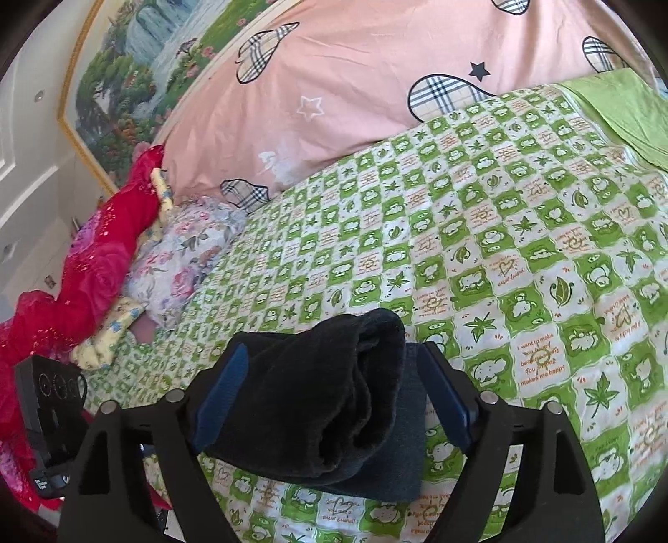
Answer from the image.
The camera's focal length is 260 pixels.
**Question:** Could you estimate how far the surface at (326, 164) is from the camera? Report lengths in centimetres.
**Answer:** It's roughly 51.0cm from the lens.

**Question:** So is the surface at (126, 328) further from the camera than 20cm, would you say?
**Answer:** Yep

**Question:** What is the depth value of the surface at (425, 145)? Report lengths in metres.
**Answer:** Close to 0.374m.

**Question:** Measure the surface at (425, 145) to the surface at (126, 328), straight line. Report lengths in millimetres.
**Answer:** About 828mm apart.

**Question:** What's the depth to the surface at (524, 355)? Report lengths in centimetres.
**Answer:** Around 13.3cm.

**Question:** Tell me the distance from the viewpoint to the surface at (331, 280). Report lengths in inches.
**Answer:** The depth is 13.3in.

